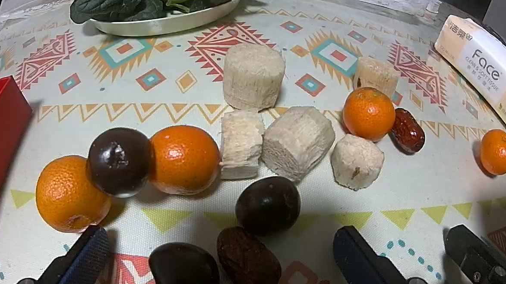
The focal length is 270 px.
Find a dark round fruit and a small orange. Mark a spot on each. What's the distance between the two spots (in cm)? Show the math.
Dark round fruit: at (268, 205), depth ≈ 10.2 cm
Small orange: at (369, 110), depth ≈ 12.9 cm
Gap across the image ≈ 7.7 cm
Depth gap = 12.9 - 10.2 = 2.7 cm
Total distance = sqrt(gap across the image^2 + depth gap^2) = sqrt(7.7^2 + 2.7^2) = 8.2 cm
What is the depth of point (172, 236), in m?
0.12
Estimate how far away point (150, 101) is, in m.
0.17
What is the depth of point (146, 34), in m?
0.21
